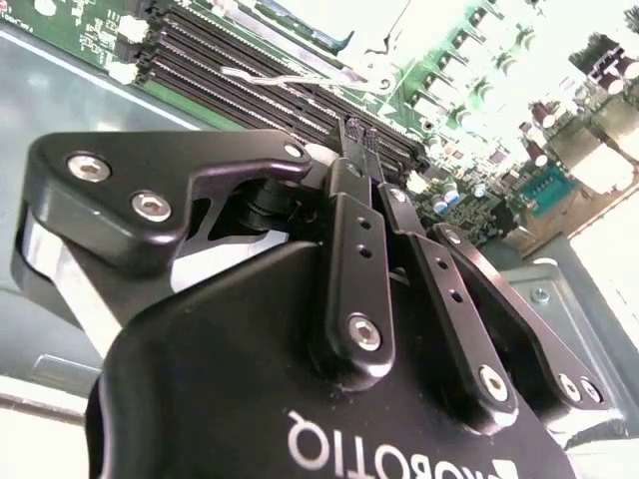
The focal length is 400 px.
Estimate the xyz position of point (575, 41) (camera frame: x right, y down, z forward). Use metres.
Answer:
(0.113, -0.086, 0.171)

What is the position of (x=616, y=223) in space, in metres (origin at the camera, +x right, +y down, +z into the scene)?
(0.139, -0.007, 0.182)

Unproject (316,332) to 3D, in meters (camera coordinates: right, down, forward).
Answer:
(0.000, 0.017, 0.072)

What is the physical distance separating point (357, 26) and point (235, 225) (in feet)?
0.346

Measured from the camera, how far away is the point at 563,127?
0.646ft

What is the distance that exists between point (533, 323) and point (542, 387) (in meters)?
0.020

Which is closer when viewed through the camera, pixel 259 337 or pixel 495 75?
pixel 259 337

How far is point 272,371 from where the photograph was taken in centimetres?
6.5

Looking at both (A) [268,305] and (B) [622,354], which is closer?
(A) [268,305]

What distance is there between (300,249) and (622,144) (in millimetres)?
167

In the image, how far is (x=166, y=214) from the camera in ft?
0.252

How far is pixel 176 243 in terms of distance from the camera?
0.076 metres

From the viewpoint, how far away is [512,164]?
0.213 meters

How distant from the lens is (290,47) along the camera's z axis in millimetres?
176

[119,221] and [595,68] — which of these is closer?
[119,221]

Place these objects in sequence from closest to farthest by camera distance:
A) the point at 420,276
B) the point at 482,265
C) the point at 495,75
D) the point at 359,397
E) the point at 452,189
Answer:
the point at 359,397 → the point at 420,276 → the point at 482,265 → the point at 495,75 → the point at 452,189

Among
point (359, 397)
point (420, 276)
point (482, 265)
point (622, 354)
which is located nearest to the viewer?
point (359, 397)

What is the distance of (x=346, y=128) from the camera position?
0.525 feet

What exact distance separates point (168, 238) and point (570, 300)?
0.182 meters

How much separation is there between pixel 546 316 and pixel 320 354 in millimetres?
149

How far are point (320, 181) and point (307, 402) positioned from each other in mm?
78

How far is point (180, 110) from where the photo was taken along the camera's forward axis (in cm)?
19.8

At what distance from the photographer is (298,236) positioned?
122 mm
